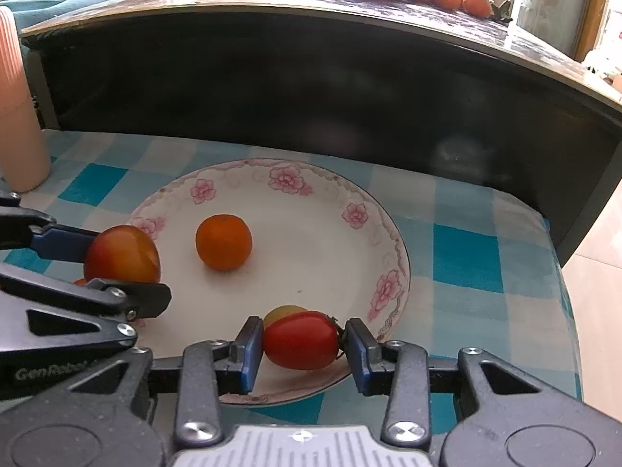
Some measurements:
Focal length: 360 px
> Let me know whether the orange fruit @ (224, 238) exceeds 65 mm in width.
No
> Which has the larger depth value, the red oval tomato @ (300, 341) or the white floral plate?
The white floral plate
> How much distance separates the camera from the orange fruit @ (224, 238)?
209 mm
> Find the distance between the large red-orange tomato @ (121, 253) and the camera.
156 mm
